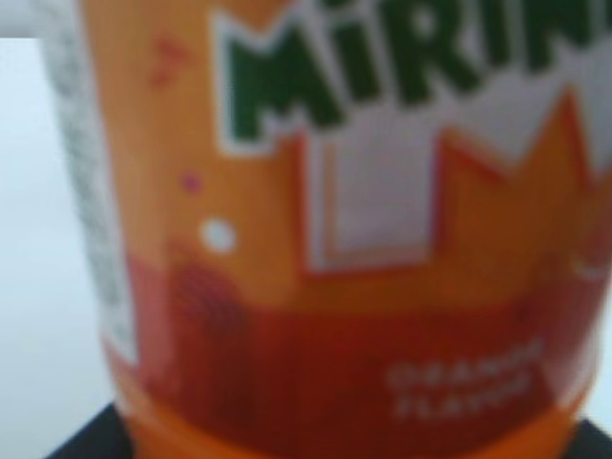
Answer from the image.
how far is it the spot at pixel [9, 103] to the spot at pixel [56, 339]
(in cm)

23.2 cm

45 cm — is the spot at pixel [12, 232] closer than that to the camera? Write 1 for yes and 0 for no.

1

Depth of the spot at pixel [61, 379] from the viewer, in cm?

25.1 cm

